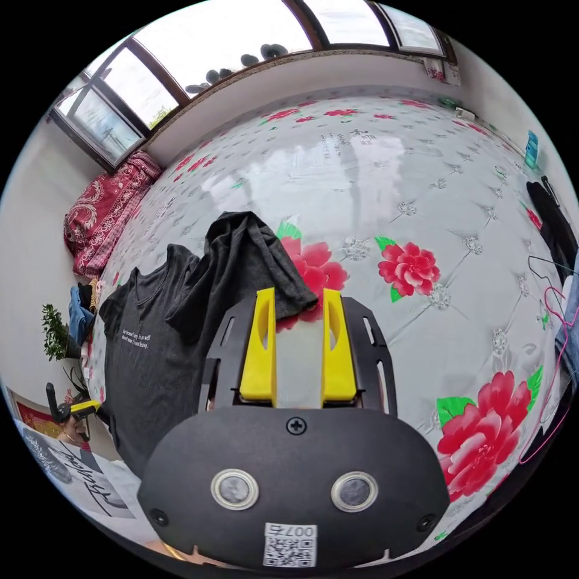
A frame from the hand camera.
### Find the distance between pixel (269, 177) and the camera. Report lengths in cm. Format: JSON
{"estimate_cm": 32.2}

### Range to pixel (222, 190), in cm? Format: JSON
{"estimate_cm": 37.3}

### I wonder if pixel (300, 379) is further away from the camera than pixel (221, 186). Format: JSON
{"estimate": false}

### Distance of pixel (175, 168) from camera < 60 centimeters? Format: JSON
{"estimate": false}

### Along the viewing direction, how far away is pixel (382, 319), in cm? Format: JSON
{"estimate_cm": 15.9}

